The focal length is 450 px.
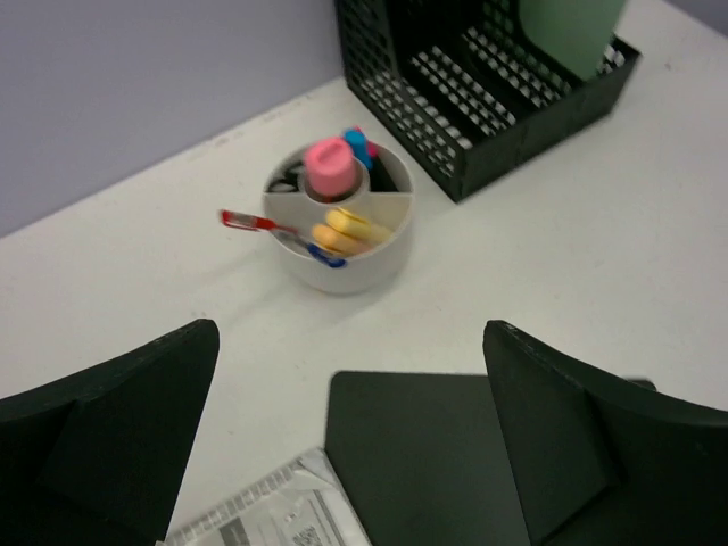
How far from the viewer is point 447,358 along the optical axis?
17.36 inches

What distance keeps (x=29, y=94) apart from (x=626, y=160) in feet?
2.196

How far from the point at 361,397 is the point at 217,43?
1.419 feet

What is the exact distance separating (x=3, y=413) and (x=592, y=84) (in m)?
0.569

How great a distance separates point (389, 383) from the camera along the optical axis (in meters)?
0.432

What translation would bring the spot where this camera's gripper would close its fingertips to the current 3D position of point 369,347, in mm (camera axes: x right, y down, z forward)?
(8, 54, 303)

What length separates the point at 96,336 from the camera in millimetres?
482

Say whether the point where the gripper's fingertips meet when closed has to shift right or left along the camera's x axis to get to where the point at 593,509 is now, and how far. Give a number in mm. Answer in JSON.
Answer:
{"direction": "right", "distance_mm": 47}

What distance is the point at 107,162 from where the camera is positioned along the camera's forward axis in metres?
0.552

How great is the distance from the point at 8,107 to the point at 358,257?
0.397 m

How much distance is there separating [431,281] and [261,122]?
1.097 feet

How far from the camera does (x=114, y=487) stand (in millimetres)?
89

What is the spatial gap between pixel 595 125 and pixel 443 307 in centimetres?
32.6

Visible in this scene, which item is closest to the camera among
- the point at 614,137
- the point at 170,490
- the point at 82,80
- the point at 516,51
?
the point at 170,490

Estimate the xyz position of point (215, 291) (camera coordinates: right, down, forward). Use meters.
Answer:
(-0.169, 0.015, 0.496)

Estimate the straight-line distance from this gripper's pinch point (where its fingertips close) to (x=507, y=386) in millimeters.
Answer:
53

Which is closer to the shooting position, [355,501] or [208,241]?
[355,501]

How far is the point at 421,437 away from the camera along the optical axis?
0.407 m

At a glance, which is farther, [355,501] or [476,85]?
[476,85]

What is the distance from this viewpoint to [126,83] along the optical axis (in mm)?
494

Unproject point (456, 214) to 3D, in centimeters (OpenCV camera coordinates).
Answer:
(10.4, -7.5, 51.9)

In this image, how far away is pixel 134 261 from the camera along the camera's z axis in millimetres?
522

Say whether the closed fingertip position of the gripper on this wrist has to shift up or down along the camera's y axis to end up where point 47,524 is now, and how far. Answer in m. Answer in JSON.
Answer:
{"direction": "down", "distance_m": 0.024}

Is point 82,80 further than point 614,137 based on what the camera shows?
No

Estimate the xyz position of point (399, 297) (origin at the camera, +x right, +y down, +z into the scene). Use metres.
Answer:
(0.035, 0.020, 0.475)

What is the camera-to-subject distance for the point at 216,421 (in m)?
0.430

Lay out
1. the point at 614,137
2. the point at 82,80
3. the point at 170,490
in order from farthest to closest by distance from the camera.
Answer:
1. the point at 614,137
2. the point at 82,80
3. the point at 170,490
